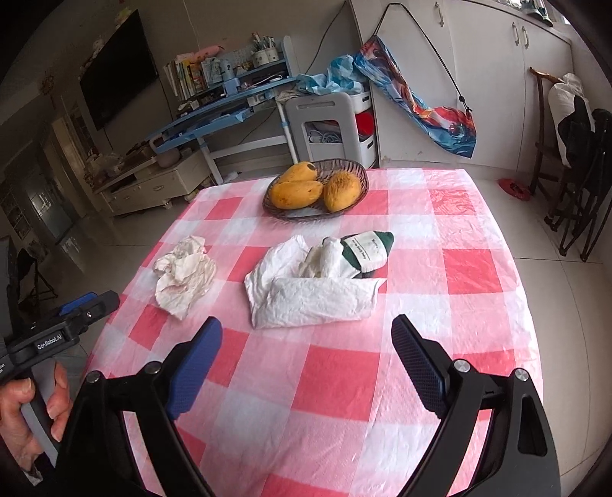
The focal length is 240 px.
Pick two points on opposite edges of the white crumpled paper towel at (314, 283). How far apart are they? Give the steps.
Real size ≈ 6.1 cm
Edges: (311, 248), (318, 323)
Apparent size = √((318 - 311)² + (323 - 248)²) = 75 px
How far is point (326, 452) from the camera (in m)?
0.112
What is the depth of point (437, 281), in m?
0.182
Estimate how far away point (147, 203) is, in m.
1.517
